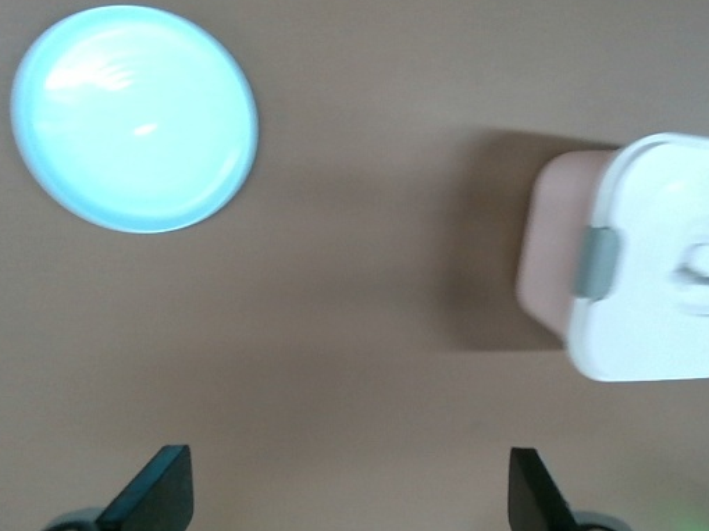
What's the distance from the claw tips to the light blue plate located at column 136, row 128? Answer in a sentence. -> From the end effector fingertips to the light blue plate located at column 136, row 128 it is 41.0 cm.
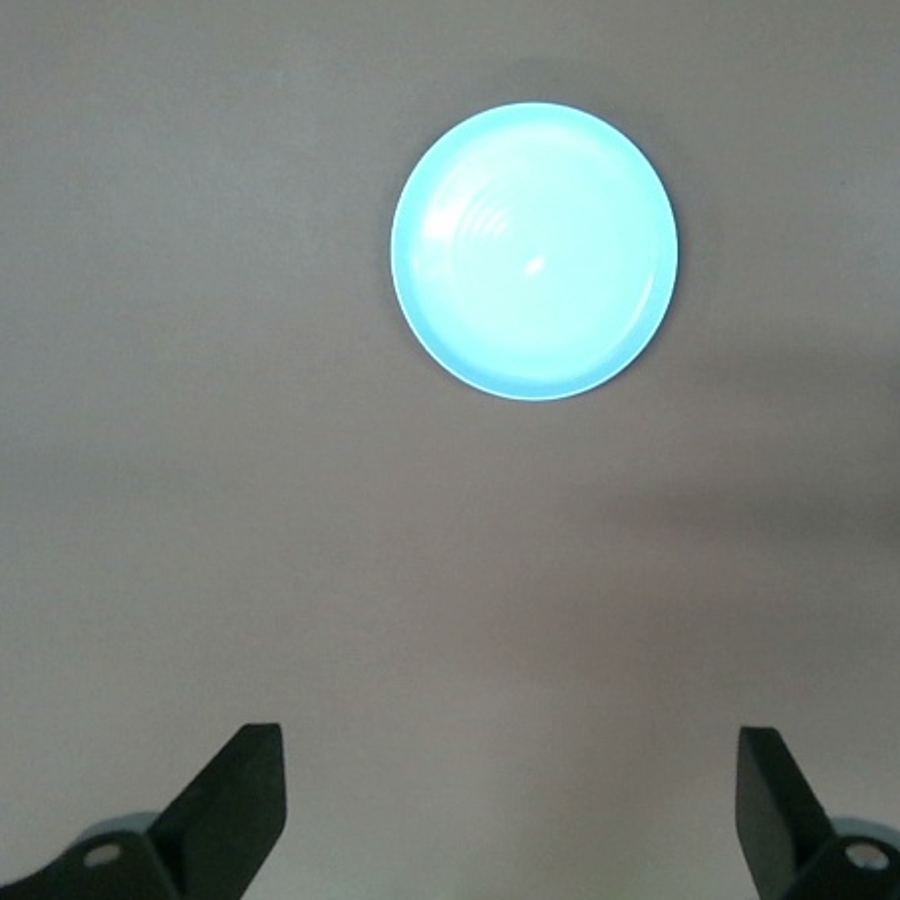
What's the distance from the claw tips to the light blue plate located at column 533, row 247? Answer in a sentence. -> From the end effector fingertips to the light blue plate located at column 533, row 247 it is 40.7 cm.
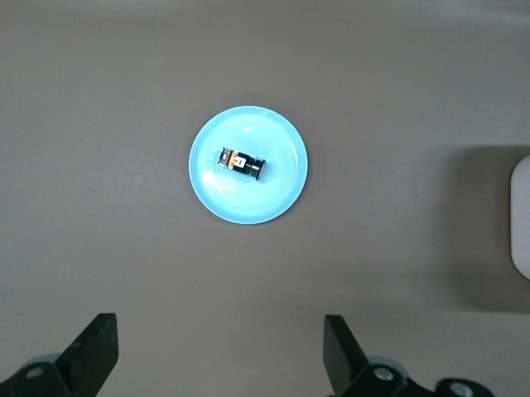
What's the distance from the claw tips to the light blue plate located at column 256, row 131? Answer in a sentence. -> From the end effector fingertips to the light blue plate located at column 256, row 131 it is 43.7 cm.
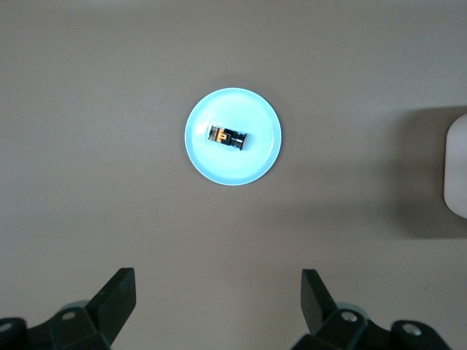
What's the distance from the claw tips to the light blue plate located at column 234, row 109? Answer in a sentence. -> From the end effector fingertips to the light blue plate located at column 234, row 109 it is 43.2 cm.
